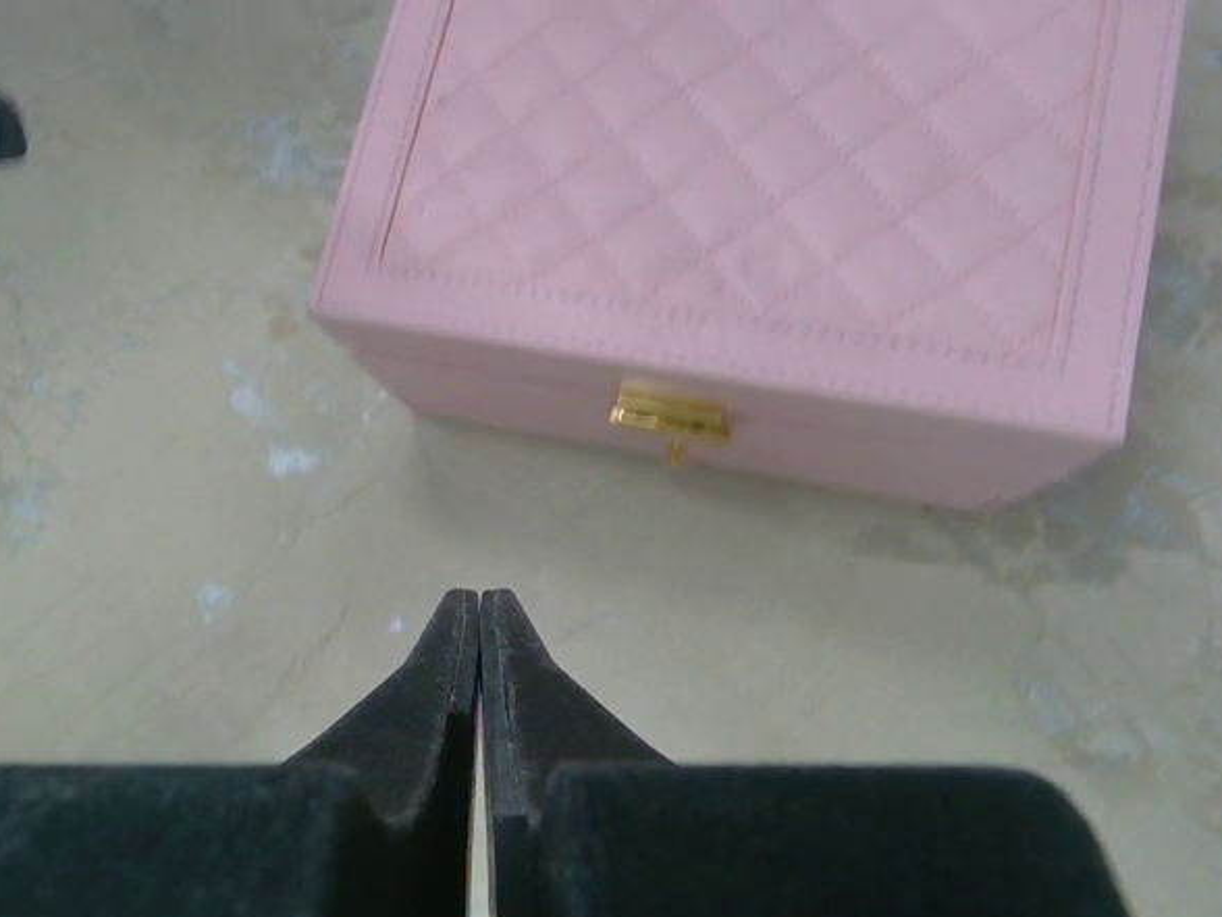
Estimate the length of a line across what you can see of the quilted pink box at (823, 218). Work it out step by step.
Actual span ≈ 22.8 cm
Endpoints: (354, 151), (1147, 265)
Apparent span = sqrt((1147 - 354)^2 + (265 - 151)^2) = 801 px
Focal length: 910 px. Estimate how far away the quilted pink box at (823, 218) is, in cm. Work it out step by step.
Distance from the camera = focal length * actual span / apparent span = 910 * 22.8 / 801 = 25.9 cm
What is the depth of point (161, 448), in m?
0.412
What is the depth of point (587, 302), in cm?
26.6
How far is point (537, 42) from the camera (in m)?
0.283
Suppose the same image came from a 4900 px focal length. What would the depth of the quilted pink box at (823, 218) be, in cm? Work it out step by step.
Distance from the camera = focal length * actual span / apparent span = 4900 * 22.8 / 801 = 139.5 cm
